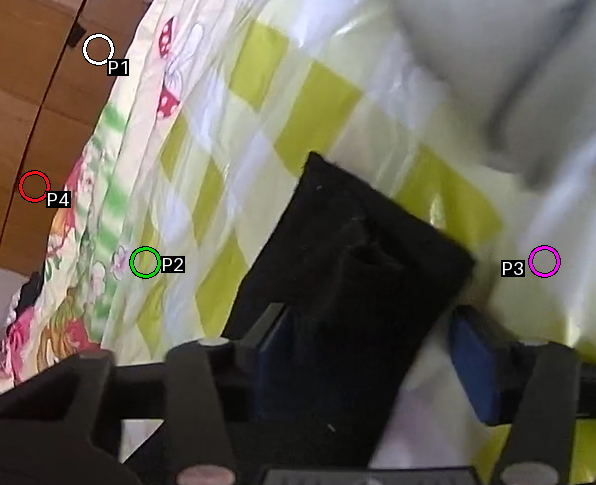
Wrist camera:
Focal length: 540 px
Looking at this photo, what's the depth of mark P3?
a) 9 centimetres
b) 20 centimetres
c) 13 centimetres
c
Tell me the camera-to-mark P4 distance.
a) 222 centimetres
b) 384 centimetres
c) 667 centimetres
a
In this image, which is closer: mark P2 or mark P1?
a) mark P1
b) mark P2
b
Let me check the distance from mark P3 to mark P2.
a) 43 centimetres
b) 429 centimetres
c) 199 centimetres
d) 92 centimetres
a
